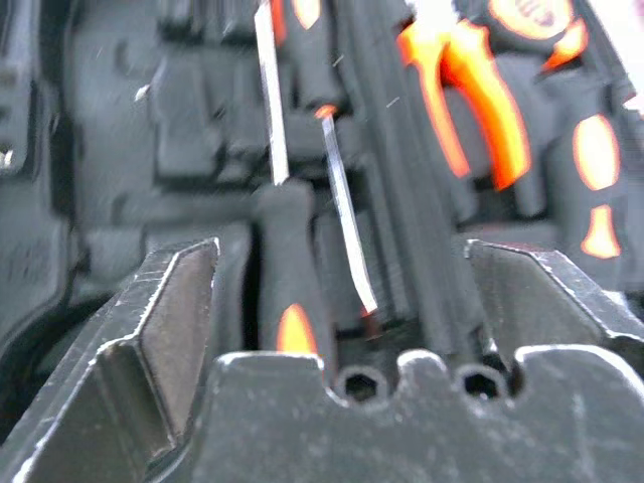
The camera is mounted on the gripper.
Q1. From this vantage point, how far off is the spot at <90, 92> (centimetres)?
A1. 16.0 cm

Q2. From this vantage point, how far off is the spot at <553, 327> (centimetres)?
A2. 7.1 cm

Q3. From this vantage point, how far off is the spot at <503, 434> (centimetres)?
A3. 4.7 cm

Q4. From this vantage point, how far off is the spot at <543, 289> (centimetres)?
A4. 7.4 cm

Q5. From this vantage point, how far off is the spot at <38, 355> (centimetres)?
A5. 11.5 cm

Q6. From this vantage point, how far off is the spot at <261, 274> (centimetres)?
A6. 13.8 cm

